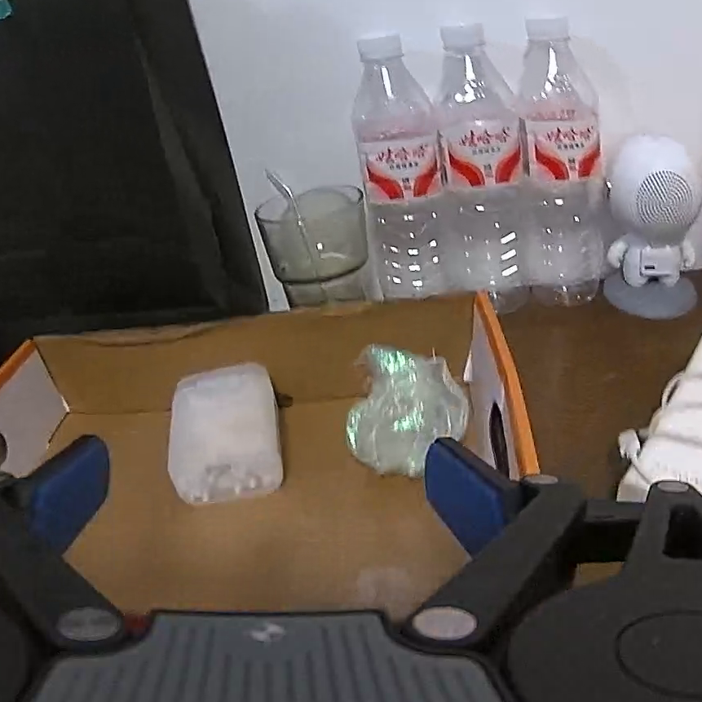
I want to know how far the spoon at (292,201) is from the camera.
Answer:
49.9 centimetres
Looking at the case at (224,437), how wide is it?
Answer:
6.6 centimetres
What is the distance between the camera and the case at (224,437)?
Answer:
34.5 centimetres
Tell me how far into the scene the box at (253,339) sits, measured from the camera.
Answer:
39.9 centimetres
